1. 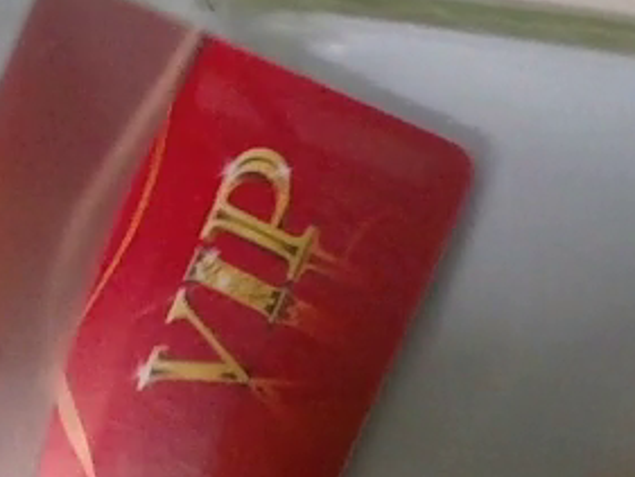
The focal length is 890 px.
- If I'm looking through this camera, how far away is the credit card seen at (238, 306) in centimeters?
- The camera is 9.8 cm from the credit card seen at (238, 306).
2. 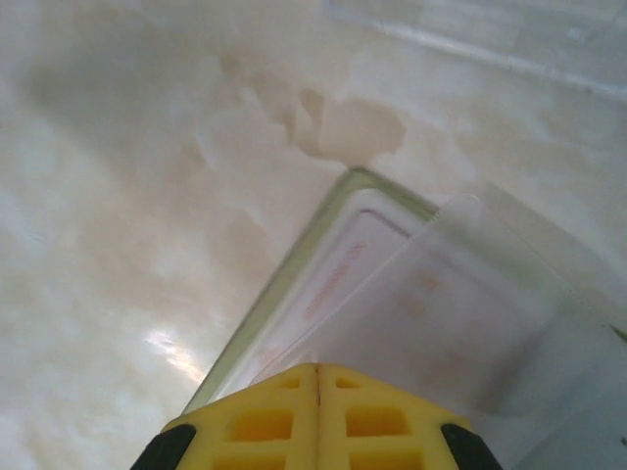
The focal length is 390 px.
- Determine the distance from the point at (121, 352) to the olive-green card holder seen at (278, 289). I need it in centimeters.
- ~6.3 cm
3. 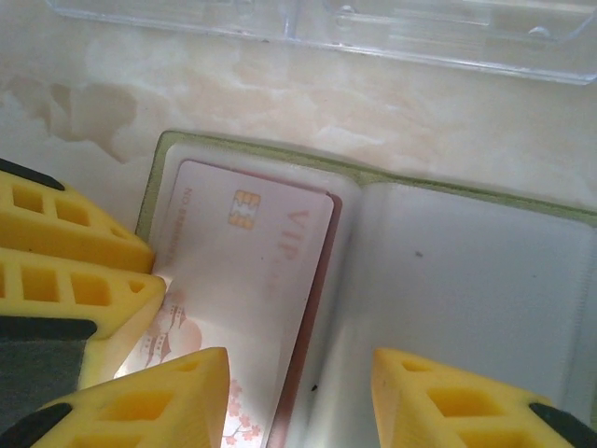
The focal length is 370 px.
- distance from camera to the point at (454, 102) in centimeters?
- About 11.9 cm.
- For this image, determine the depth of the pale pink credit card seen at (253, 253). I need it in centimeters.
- About 11.7 cm from the camera.
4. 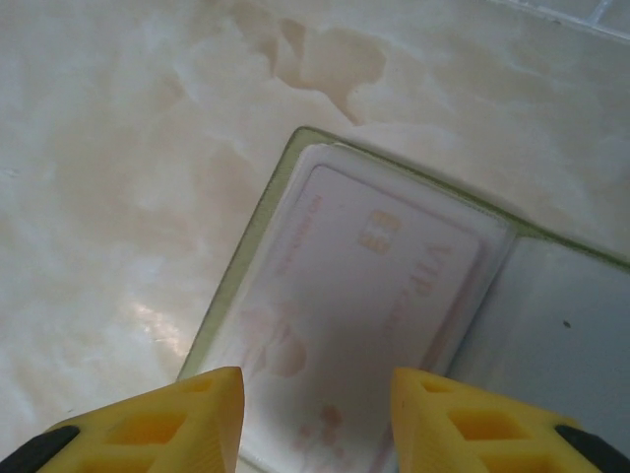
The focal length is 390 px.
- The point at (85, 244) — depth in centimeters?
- I'd estimate 14.2 cm.
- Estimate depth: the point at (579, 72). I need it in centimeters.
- I'd say 11.8 cm.
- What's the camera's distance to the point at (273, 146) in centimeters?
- 13.3 cm or so.
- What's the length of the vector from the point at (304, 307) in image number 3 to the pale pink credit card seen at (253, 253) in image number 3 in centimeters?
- Estimated: 2.3 cm.
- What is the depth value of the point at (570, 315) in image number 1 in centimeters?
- Roughly 9.9 cm.
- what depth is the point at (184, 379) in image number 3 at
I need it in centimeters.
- I'd estimate 7.3 cm.
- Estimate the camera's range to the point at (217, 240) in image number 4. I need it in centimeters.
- The depth is 13.4 cm.
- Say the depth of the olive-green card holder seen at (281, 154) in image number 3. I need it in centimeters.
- Close to 12.7 cm.
